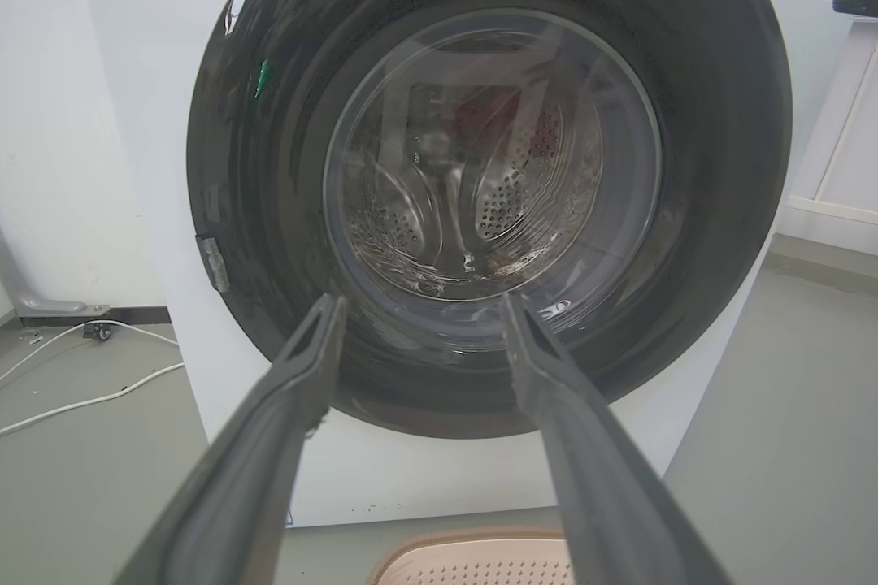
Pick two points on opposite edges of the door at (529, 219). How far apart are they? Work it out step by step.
Real span ~ 47.9 cm
Opposite edges: (193, 219), (772, 219)
Apparent span = 772 - 193 = 579 px
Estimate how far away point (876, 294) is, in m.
1.235
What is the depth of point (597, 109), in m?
0.348
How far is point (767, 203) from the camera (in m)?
0.333
